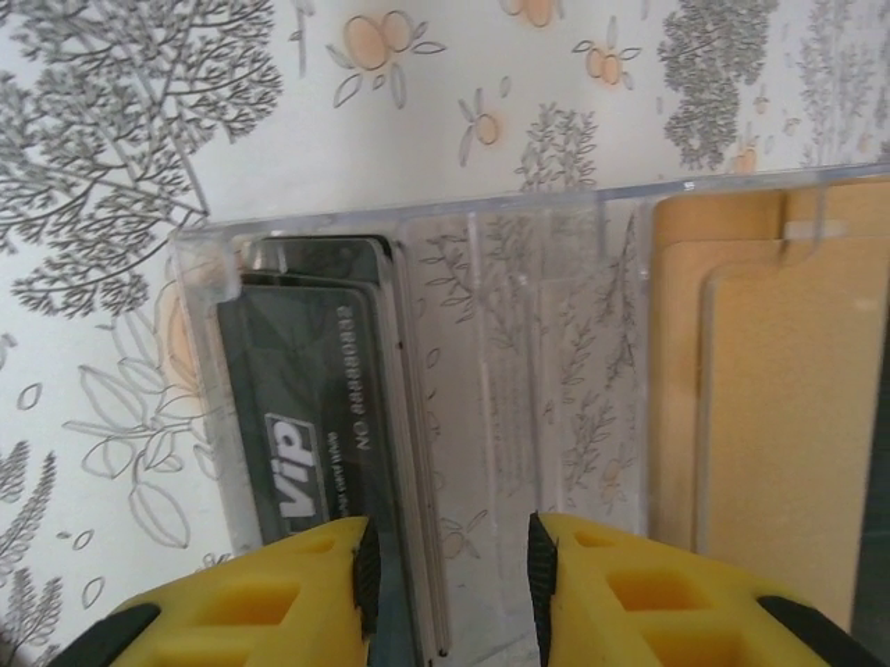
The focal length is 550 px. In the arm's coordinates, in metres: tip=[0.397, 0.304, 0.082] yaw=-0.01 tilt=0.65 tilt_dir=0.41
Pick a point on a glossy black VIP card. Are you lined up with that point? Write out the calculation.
Glossy black VIP card: at (313, 403)
Going straight down, the gripper lands at: (426, 517)
Error right in the image ≈ -0.013 m
Error up in the image ≈ 0.020 m
Image right, in the arm's axes = (cos(yaw), sin(yaw)) = (cos(-0.01), sin(-0.01)) = (1.000, -0.010)
Image up, in the arm's axes = (-sin(yaw), cos(yaw)) = (0.010, 1.000)
Move = error right * image right + error up * image up = -0.013 * (1.000, -0.010) + 0.020 * (0.010, 1.000) = (-0.013, 0.020) m
Goal = tip + move = (0.397, 0.304) + (-0.013, 0.020) = (0.384, 0.324) m
Length of the move = sqrt((-0.013)^2 + 0.020^2) = 0.024 m
Lined up (within 0.02 m)? 0.024 >= 0.02, so no
